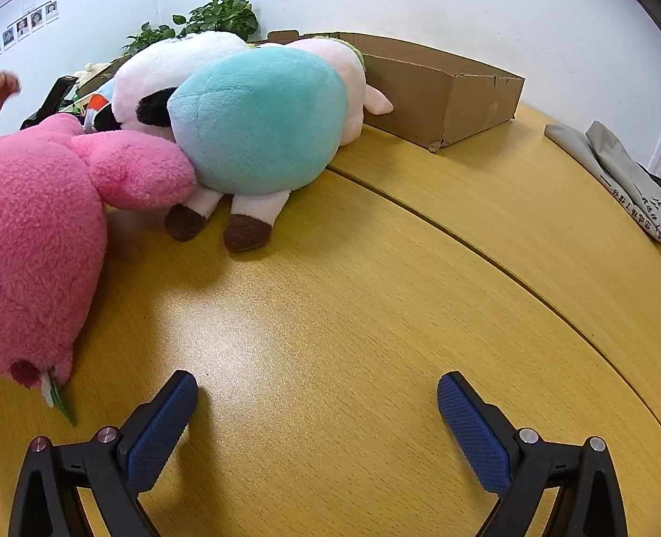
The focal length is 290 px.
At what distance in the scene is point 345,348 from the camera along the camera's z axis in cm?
12.2

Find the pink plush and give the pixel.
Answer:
[27, 248]

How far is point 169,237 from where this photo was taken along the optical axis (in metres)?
0.165

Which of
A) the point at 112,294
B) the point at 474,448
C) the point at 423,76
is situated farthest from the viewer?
the point at 423,76

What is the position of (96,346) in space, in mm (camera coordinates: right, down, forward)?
(-125, 39, 112)

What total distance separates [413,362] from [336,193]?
0.125 meters

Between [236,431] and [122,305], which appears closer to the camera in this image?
[236,431]

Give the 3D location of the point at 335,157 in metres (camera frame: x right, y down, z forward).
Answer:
(0.004, -0.092, 0.228)

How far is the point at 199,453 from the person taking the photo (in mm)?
87

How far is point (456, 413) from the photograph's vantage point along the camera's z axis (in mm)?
87

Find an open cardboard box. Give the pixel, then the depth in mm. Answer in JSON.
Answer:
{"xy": [444, 94], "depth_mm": 197}

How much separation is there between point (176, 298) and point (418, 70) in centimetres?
24.9

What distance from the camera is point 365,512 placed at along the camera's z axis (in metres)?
0.076

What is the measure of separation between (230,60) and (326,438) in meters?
0.179

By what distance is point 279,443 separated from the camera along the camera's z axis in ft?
0.307

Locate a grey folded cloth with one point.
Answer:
[626,187]

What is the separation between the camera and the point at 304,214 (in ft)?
0.587

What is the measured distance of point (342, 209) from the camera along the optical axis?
0.184 metres

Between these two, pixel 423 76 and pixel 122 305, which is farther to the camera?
pixel 423 76

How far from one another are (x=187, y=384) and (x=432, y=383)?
0.100 meters
